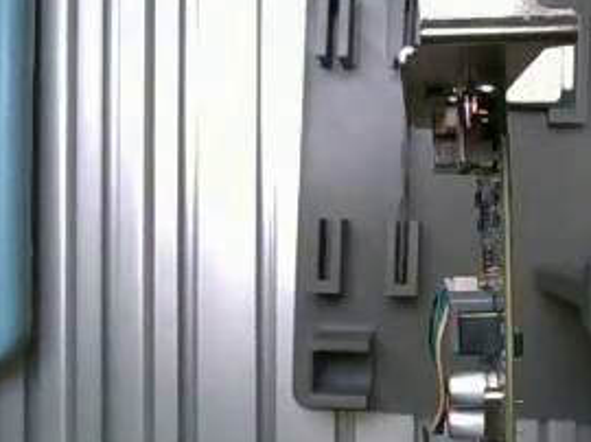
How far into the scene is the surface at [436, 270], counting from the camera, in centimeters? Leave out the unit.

41.7

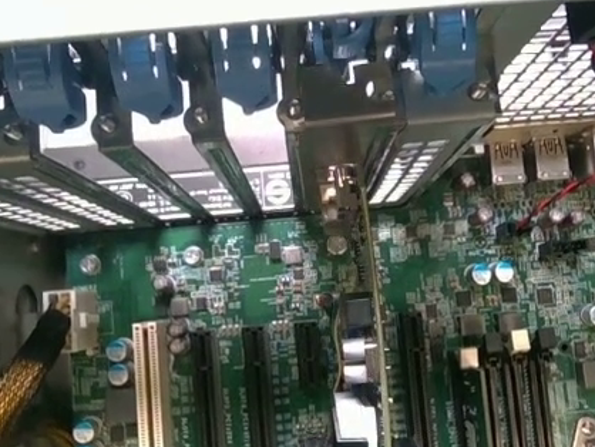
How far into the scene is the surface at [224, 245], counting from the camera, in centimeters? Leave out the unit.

23.0

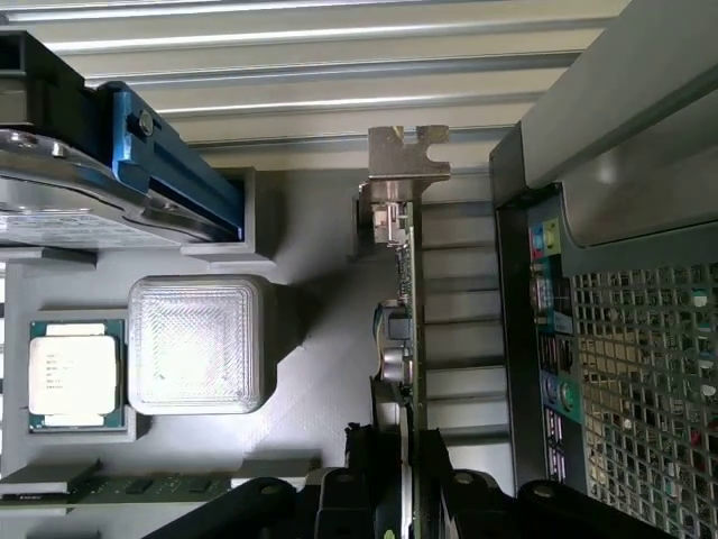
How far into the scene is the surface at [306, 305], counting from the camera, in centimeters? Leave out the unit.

22.9

